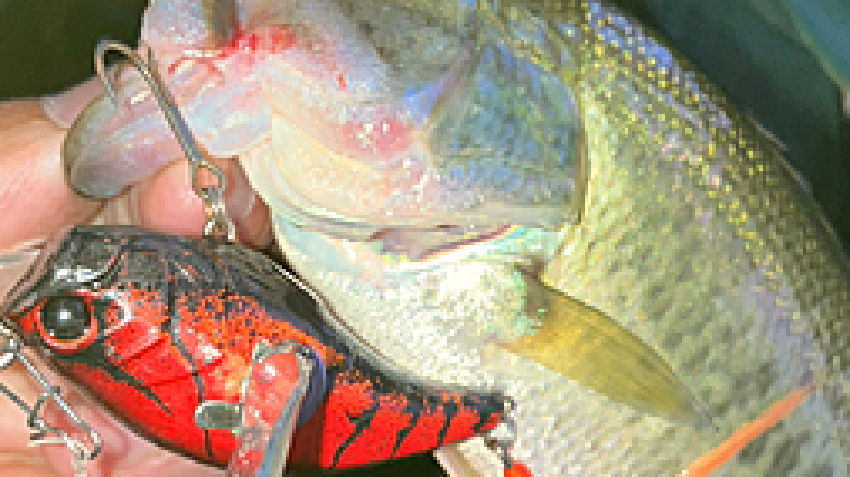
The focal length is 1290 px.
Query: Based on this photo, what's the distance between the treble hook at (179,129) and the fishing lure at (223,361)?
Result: Approx. 2.5 centimeters.
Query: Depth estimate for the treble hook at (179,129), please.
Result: Approx. 13.8 centimeters.
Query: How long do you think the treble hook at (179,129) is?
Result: Approx. 2.6 centimeters.
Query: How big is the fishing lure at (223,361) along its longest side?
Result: Approx. 5.1 centimeters.
